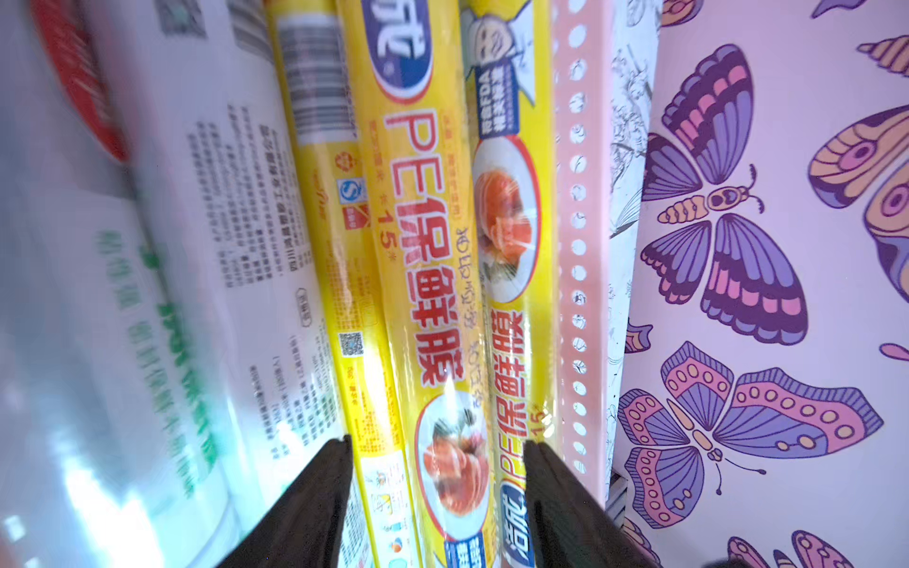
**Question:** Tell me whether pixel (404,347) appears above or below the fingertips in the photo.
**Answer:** Above.

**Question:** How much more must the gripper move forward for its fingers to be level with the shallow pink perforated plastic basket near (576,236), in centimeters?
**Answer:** Approximately 9.1 cm.

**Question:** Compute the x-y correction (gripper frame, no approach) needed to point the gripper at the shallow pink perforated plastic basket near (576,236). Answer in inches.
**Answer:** Right by 2.8 in / up by 1.3 in.

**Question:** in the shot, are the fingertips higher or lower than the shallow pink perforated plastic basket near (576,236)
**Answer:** Lower.

